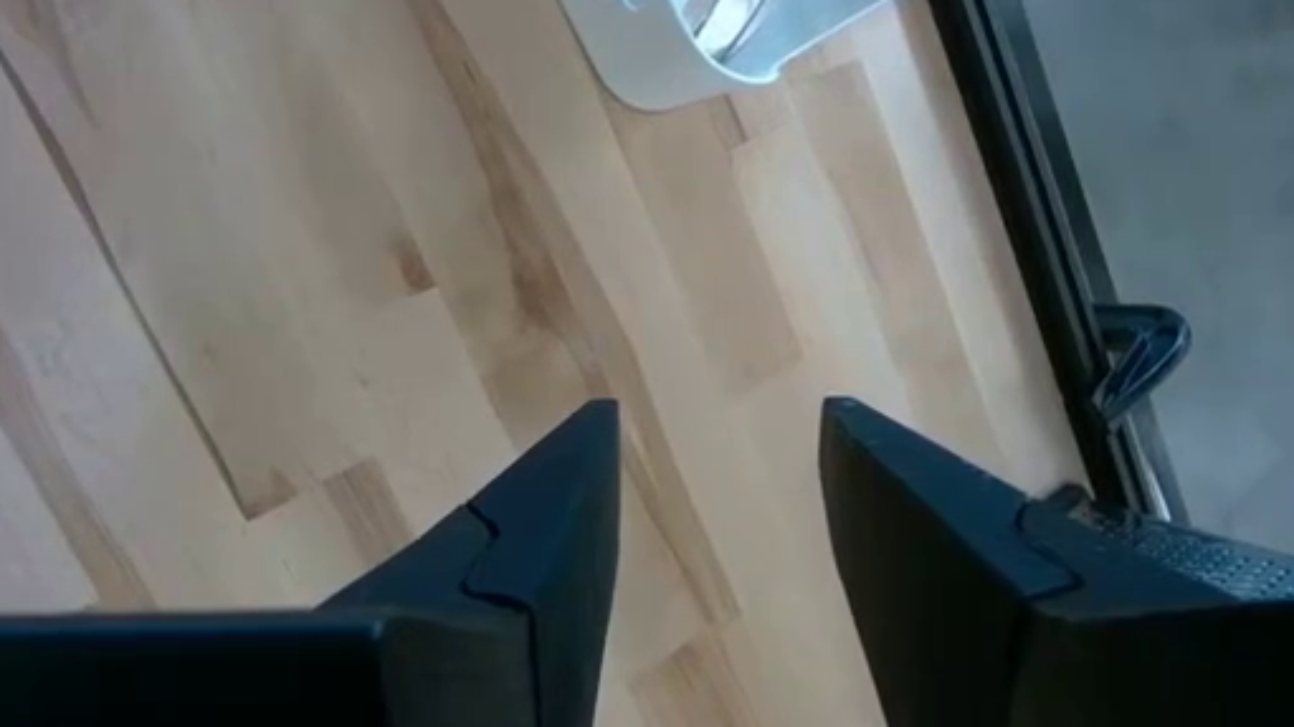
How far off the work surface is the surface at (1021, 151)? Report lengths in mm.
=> 17
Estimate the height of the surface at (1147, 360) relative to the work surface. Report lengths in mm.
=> 32
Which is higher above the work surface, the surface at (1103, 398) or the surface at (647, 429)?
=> surface at (1103, 398)
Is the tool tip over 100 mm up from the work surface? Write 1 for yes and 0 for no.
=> 1
